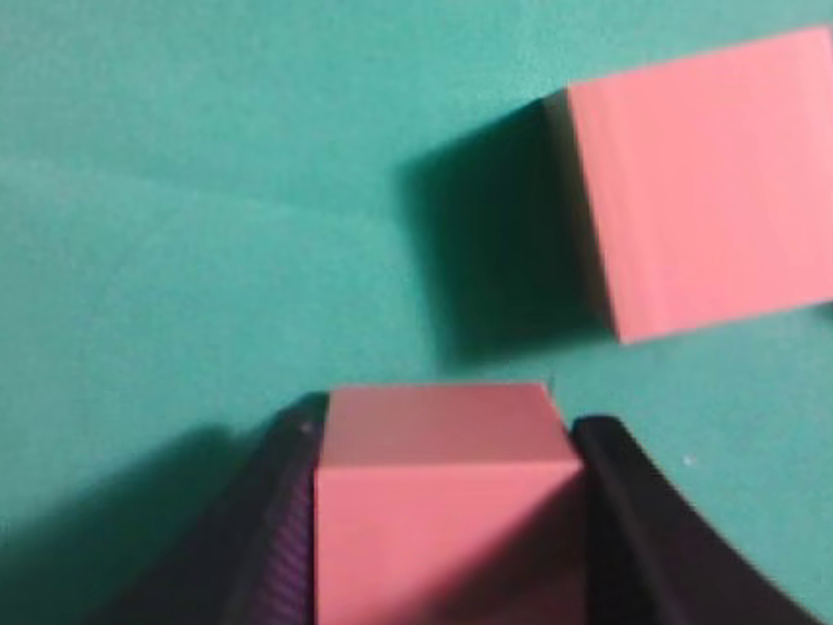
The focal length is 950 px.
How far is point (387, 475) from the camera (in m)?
0.101
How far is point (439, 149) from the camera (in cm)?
13.8
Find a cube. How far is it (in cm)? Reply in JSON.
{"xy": [449, 483], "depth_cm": 10.2}
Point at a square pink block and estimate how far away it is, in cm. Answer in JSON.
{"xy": [713, 165], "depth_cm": 10.8}
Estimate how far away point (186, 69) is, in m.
0.138
